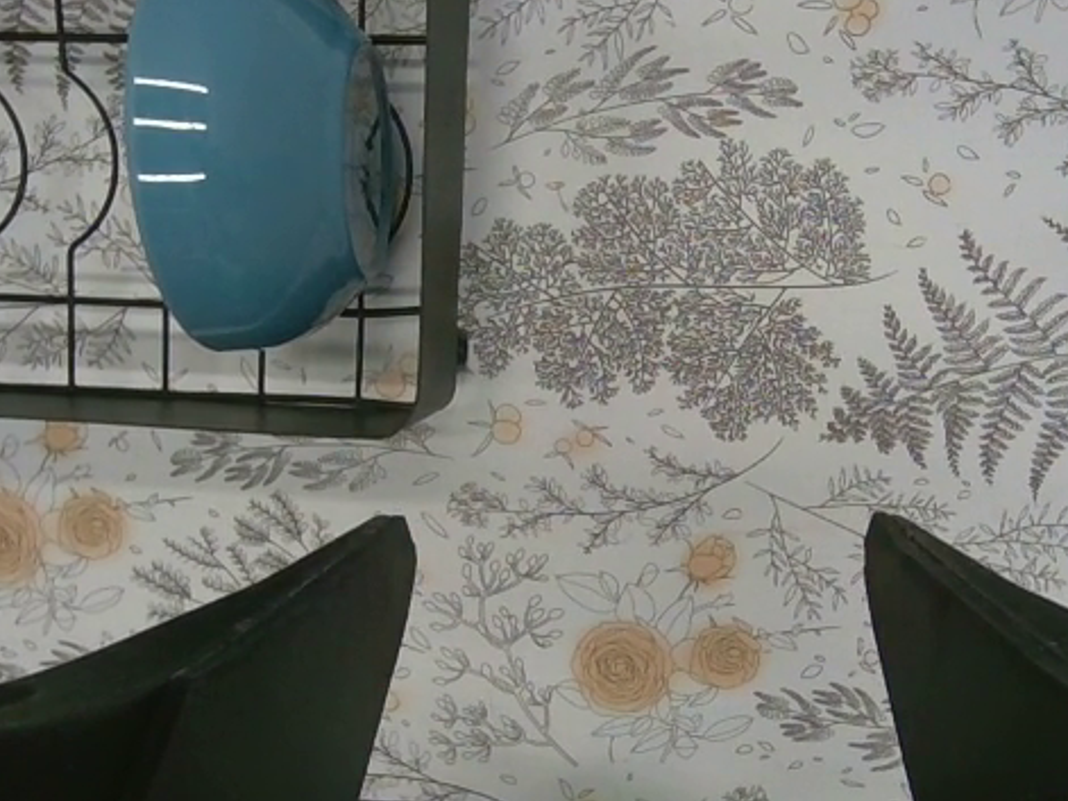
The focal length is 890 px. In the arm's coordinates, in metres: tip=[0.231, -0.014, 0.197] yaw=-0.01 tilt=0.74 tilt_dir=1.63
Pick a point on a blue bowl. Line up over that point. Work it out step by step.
Blue bowl: pixel (264, 148)
Where the gripper would land: (673, 405)
Gap right in the image ≈ -0.100 m
Gap up in the image ≈ 0.077 m
Image right, in the arm's axes = (cos(yaw), sin(yaw)) = (cos(-0.01), sin(-0.01)) = (1.000, -0.010)
Image up, in the arm's axes = (-sin(yaw), cos(yaw)) = (0.010, 1.000)
Move = gap right × image right + gap up × image up = -0.100 × (1.000, -0.010) + 0.077 × (0.010, 1.000) = (-0.099, 0.078) m
Goal = tip + move = (0.231, -0.014) + (-0.099, 0.078) = (0.132, 0.064) m
Distance to move = √((-0.099)² + 0.078²) = 0.126 m
Lined up to begin with (within 0.02 m)? 0.126 ≥ 0.02, so no
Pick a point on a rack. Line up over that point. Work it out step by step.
Rack: pixel (71, 386)
Where the gripper would land: (673, 405)
Gap right in the image ≈ -0.228 m
Gap up in the image ≈ 0.007 m
Image right, in the arm's axes = (cos(yaw), sin(yaw)) = (cos(-0.01), sin(-0.01)) = (1.000, -0.010)
Image up, in the arm's axes = (-sin(yaw), cos(yaw)) = (0.010, 1.000)
Move = gap right × image right + gap up × image up = -0.228 × (1.000, -0.010) + 0.007 × (0.010, 1.000) = (-0.228, 0.009) m
Goal = tip + move = (0.231, -0.014) + (-0.228, 0.009) = (0.003, -0.005) m
Distance to move = √((-0.228)² + 0.009²) = 0.228 m
Lined up to begin with (within 0.02 m)? 0.228 ≥ 0.02, so no
